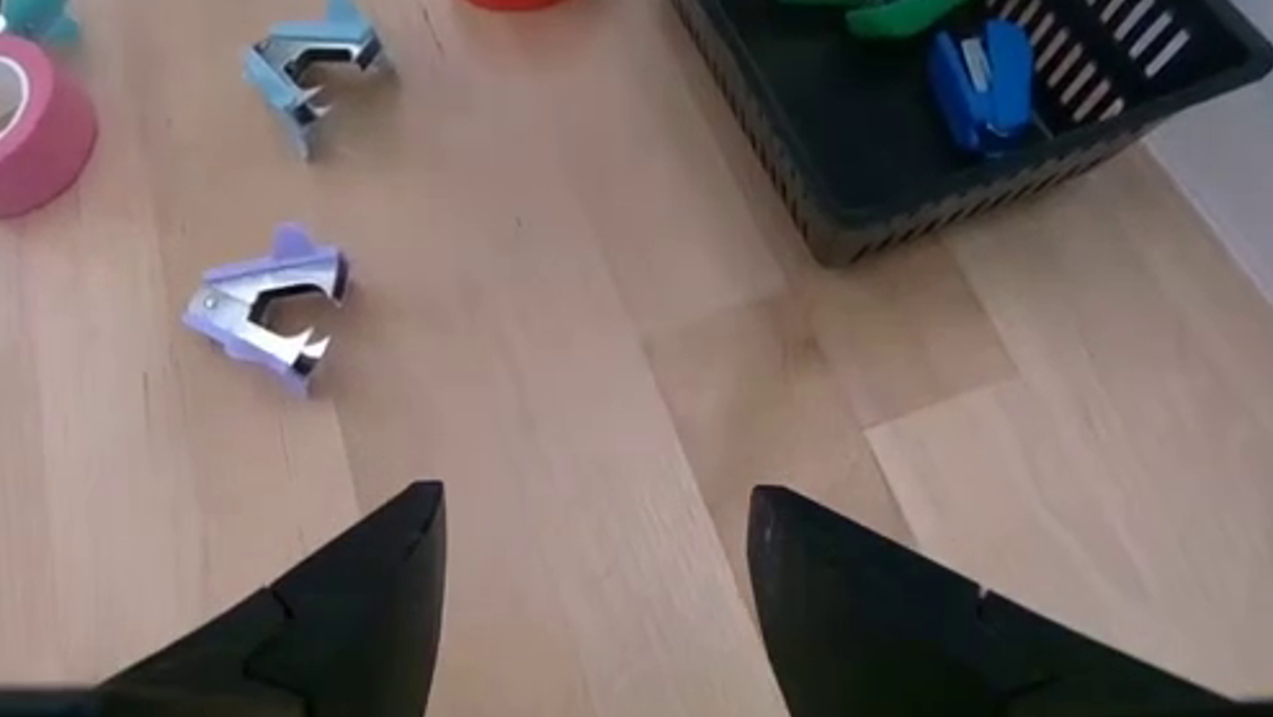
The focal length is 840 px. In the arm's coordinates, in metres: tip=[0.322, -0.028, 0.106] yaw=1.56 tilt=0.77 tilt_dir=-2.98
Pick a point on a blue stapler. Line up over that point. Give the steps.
Blue stapler: pixel (980, 76)
Going straight down, the gripper lands at: (642, 625)
Offset right in the image ~ 0.107 m
Offset up in the image ~ 0.153 m
Image right, in the arm's axes = (cos(yaw), sin(yaw)) = (cos(1.56), sin(1.56)) = (0.011, 1.000)
Image up, in the arm's axes = (-sin(yaw), cos(yaw)) = (-1.000, 0.011)
Move = offset right * image right + offset up * image up = 0.107 * (0.011, 1.000) + 0.153 * (-1.000, 0.011) = (-0.152, 0.109) m
Goal = tip + move = (0.322, -0.028) + (-0.152, 0.109) = (0.170, 0.081) m
Length of the move = sqrt((-0.152)**2 + 0.109**2) = 0.187 m
Lined up before the move (within 0.02 m)? 0.187 >= 0.02, so no
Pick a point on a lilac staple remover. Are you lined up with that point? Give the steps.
Lilac staple remover: pixel (258, 303)
Going straight down, the gripper lands at: (642, 625)
Offset right in the image ~ -0.112 m
Offset up in the image ~ 0.095 m
Image right, in the arm's axes = (cos(yaw), sin(yaw)) = (cos(1.56), sin(1.56)) = (0.011, 1.000)
Image up, in the arm's axes = (-sin(yaw), cos(yaw)) = (-1.000, 0.011)
Move = offset right * image right + offset up * image up = -0.112 * (0.011, 1.000) + 0.095 * (-1.000, 0.011) = (-0.096, -0.111) m
Goal = tip + move = (0.322, -0.028) + (-0.096, -0.111) = (0.226, -0.139) m
Length of the move = sqrt((-0.096)**2 + (-0.111)**2) = 0.147 m
Lined up (within 0.02 m)? 0.147 >= 0.02, so no
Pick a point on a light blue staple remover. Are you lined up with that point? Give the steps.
Light blue staple remover: pixel (292, 73)
Going straight down, the gripper lands at: (642, 625)
Offset right in the image ~ -0.112 m
Offset up in the image ~ 0.185 m
Image right, in the arm's axes = (cos(yaw), sin(yaw)) = (cos(1.56), sin(1.56)) = (0.011, 1.000)
Image up, in the arm's axes = (-sin(yaw), cos(yaw)) = (-1.000, 0.011)
Move = offset right * image right + offset up * image up = -0.112 * (0.011, 1.000) + 0.185 * (-1.000, 0.011) = (-0.186, -0.110) m
Goal = tip + move = (0.322, -0.028) + (-0.186, -0.110) = (0.136, -0.138) m
Length of the move = sqrt((-0.186)**2 + (-0.110)**2) = 0.216 m
Lined up (within 0.02 m)? 0.216 >= 0.02, so no
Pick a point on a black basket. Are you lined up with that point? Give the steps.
Black basket: pixel (1150, 73)
Going straight down, the gripper lands at: (642, 625)
Offset right in the image ~ 0.142 m
Offset up in the image ~ 0.135 m
Image right, in the arm's axes = (cos(yaw), sin(yaw)) = (cos(1.56), sin(1.56)) = (0.011, 1.000)
Image up, in the arm's axes = (-sin(yaw), cos(yaw)) = (-1.000, 0.011)
Move = offset right * image right + offset up * image up = 0.142 * (0.011, 1.000) + 0.135 * (-1.000, 0.011) = (-0.133, 0.143) m
Goal = tip + move = (0.322, -0.028) + (-0.133, 0.143) = (0.189, 0.115) m
Length of the move = sqrt((-0.133)**2 + 0.143**2) = 0.195 m
Lined up (within 0.02 m)? 0.195 >= 0.02, so no
